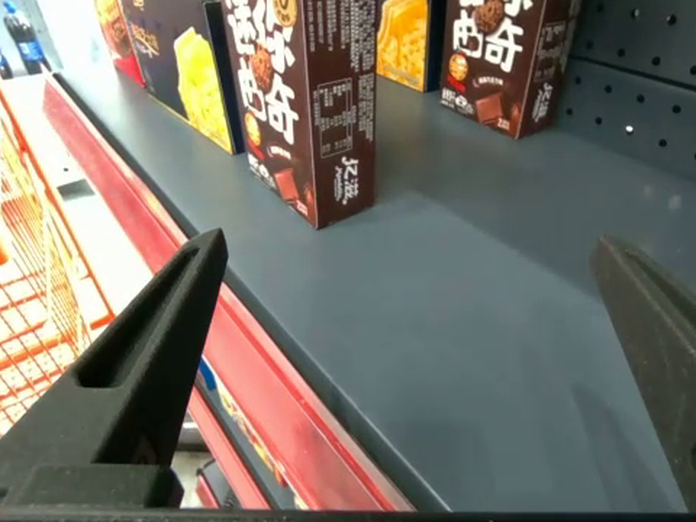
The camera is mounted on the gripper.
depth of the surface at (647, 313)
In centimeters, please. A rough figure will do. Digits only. 9
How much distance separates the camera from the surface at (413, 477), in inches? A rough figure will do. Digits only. 7
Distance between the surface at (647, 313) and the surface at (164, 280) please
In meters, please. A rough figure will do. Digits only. 0.10
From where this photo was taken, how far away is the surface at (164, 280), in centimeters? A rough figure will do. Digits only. 10
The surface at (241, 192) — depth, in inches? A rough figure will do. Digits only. 13
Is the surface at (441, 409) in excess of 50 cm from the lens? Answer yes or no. no
